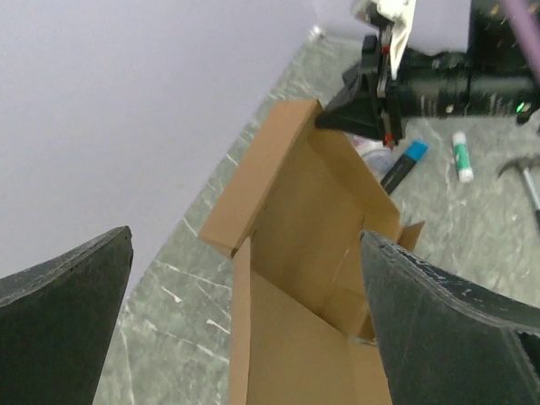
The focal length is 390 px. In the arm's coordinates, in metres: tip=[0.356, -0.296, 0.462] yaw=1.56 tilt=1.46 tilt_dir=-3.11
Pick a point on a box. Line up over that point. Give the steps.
Box: at (303, 197)
Going straight down, the gripper lands at: (363, 376)
Offset right in the picture ~ -0.041 m
Offset up in the picture ~ 0.203 m
Picture right, in the arm's axes = (cos(yaw), sin(yaw)) = (cos(1.56), sin(1.56)) = (0.011, 1.000)
Picture up, in the arm's axes = (-sin(yaw), cos(yaw)) = (-1.000, 0.011)
Move = offset right * picture right + offset up * picture up = -0.041 * (0.011, 1.000) + 0.203 * (-1.000, 0.011) = (-0.203, -0.039) m
New position = tip + move = (0.356, -0.296) + (-0.203, -0.039) = (0.153, -0.335) m
Distance to move = sqrt((-0.203)**2 + (-0.039)**2) = 0.207 m
Lined up before moving (within 0.02 m)? 0.207 >= 0.02, so no
